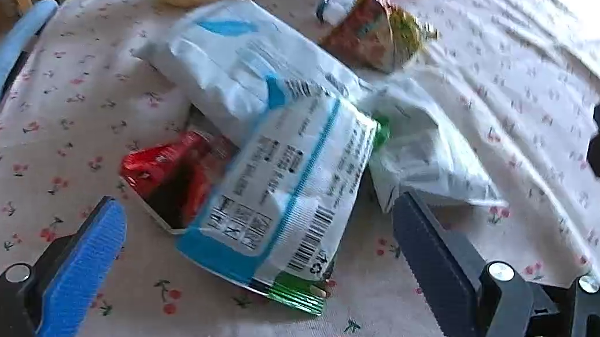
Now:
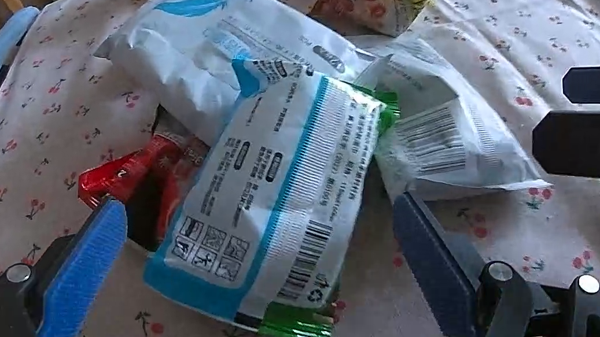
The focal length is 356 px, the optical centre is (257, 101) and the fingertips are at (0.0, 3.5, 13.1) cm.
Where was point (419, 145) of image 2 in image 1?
[403, 160]
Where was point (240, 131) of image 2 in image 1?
[270, 132]
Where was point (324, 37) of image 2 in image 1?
[334, 67]
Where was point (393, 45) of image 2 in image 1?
[388, 81]
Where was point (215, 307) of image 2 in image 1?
[235, 272]
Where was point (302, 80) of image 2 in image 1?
[322, 99]
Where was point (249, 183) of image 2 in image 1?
[275, 172]
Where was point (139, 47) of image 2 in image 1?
[181, 55]
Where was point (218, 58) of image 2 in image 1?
[248, 74]
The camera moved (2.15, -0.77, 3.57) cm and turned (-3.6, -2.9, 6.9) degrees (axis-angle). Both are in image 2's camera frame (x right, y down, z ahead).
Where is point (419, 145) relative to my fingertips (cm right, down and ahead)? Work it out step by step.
Same point in image 1: (403, 160)
Lens distortion: noticeable, but triangulation still works here
With the camera's turn undone = (403, 160) rotated by (3.6, 2.9, -6.9) degrees = (428, 119)
Parallax in y = 119 - 145 = -26 px
Pixels from centre = 119 - 101 = 18 px
Depth = (focal length × move down - pixels from centre × move ahead) / parallax = (356 × (-0.77) - 18 × 3.57) / (-26) = (-274.12 - 64.26) / (-26) = -338.38 / (-26) = 13.0 cm
Right of the camera ≈ 6.4 cm
Down from the camera ≈ 1.8 cm
Offset = (right, down, depth) - fingertips = (6.4, 1.8, 13.0) - (0.0, 3.5, 13.1) = (6.4, -1.7, -0.1) cm
Between the fingers? no
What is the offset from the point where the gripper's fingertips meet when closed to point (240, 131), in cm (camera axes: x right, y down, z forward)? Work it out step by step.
Same point in image 1: (270, 132)
Lens distortion: small
With the camera's turn undone = (270, 132) rotated by (3.6, 2.9, -6.9) degrees = (290, 107)
Parallax in x = 290 - 240 = 50 px
Pixels from centre = 290 - 257 = 33 px
Depth = (focal length × move right - pixels from centre × move ahead) / parallax = (356 × 2.15 - 33 × 3.57) / 50 = (765.4 - 117.81) / 50 = 647.59 / 50 = 13.0 cm
Right of the camera = (x - centre x) × depth / focal length = (240 - 257) × 13.0 / 356 = -0.6 cm
Down from the camera = (y - centre y) × depth / focal length = (131 - 101) × 13.0 / 356 = 1.1 cm
Offset = (right, down, depth) - fingertips = (-0.6, 1.1, 13.0) - (0.0, 3.5, 13.1) = (-0.6, -2.4, -0.1) cm
Between the fingers? no
